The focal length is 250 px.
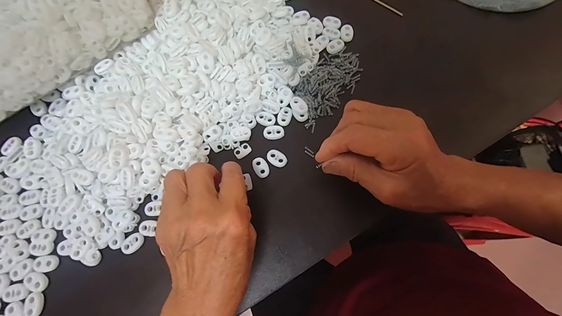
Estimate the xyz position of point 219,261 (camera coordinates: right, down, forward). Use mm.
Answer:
(-43, 73, 176)

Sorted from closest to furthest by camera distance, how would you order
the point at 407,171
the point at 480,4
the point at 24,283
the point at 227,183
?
the point at 407,171 → the point at 227,183 → the point at 24,283 → the point at 480,4

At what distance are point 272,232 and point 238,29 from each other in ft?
0.751

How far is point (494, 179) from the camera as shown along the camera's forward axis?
20.5 cm

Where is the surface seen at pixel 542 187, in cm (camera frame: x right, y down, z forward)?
(22.3, 2.5, 21.3)

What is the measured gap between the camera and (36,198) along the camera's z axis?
10.31 inches

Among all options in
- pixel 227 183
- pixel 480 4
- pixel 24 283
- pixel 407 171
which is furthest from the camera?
pixel 480 4

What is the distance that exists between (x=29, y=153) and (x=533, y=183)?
49.2cm

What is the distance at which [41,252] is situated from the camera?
0.248 meters

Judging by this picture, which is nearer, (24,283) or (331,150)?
(331,150)

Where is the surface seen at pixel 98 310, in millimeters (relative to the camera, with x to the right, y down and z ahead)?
(-309, 259, 424)

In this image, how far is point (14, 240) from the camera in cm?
25.0

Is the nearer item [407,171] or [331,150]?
[407,171]

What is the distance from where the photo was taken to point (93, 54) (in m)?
0.275

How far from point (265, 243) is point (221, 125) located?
0.133 m

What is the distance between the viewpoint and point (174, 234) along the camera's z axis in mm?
173

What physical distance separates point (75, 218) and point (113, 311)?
1.001 feet

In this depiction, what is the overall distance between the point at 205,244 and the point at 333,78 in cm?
22.4

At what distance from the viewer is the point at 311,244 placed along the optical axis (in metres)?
0.251

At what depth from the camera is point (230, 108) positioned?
0.885 feet

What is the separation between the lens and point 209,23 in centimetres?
28.1

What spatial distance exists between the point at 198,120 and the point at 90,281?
39.0cm

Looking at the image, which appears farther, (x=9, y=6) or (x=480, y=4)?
(x=480, y=4)
